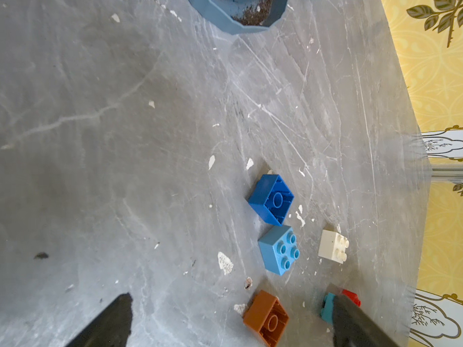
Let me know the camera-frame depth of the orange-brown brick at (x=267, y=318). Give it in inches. 8.0 in
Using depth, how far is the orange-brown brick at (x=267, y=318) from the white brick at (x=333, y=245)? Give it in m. 0.128 m
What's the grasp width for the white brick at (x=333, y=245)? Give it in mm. 34 mm
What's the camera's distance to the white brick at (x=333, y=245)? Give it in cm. 28.3 cm
